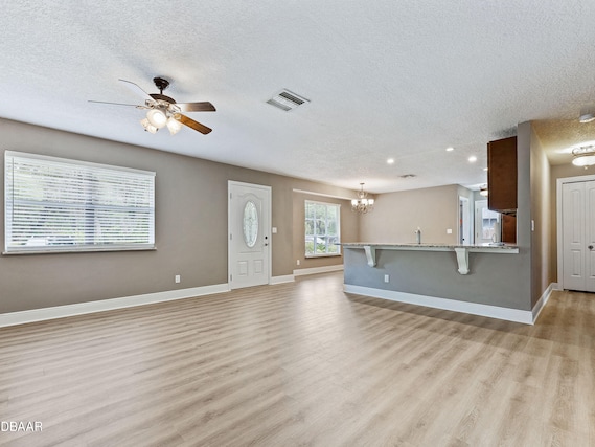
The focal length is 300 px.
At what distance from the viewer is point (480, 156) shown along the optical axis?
552cm

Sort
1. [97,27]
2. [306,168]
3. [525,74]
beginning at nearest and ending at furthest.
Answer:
1. [97,27]
2. [525,74]
3. [306,168]

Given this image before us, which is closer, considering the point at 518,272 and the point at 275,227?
the point at 518,272

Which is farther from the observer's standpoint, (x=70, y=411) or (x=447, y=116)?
(x=447, y=116)

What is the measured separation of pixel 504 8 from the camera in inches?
77.4

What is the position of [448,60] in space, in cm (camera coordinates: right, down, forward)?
(125, -135, 254)

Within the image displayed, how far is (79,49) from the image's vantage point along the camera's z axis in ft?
7.72

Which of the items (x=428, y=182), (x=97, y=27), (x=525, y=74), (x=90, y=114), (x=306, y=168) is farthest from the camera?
(x=428, y=182)

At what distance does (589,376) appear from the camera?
2.43 meters

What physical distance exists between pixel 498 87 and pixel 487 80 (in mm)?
232

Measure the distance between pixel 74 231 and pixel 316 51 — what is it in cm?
402

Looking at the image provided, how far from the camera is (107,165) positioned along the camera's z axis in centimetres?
453

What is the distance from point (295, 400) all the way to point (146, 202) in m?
4.10

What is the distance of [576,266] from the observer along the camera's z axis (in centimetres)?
582

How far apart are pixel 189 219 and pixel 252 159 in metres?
1.60

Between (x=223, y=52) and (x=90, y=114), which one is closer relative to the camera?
(x=223, y=52)

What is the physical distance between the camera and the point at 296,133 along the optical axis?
431 centimetres

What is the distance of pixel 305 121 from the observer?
388 centimetres

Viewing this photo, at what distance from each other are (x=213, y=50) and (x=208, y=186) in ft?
11.9

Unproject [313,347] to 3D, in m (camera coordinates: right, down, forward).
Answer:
(0.15, 1.22, 3.01)

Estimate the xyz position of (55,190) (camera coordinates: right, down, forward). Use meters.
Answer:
(-3.28, -0.45, 4.07)

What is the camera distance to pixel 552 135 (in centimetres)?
440

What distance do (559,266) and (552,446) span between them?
5.76 metres
